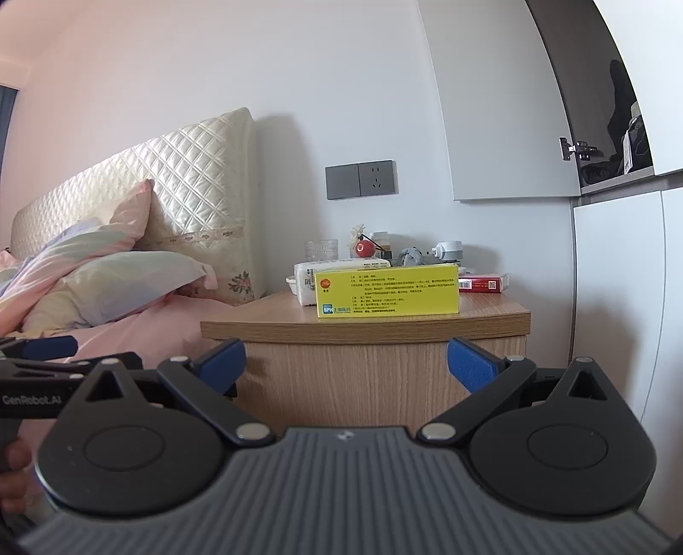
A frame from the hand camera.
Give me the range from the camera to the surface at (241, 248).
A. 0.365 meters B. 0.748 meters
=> B.
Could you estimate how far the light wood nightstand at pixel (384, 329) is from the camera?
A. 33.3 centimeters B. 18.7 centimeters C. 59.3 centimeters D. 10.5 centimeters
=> A.
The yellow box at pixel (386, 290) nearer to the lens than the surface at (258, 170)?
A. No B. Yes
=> B.
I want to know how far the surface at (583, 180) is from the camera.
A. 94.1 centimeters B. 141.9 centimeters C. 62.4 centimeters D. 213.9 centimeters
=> C.
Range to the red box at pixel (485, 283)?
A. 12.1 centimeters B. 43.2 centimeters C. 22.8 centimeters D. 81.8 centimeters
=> B.
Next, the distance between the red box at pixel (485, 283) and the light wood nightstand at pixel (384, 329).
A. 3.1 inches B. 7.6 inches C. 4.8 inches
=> B.
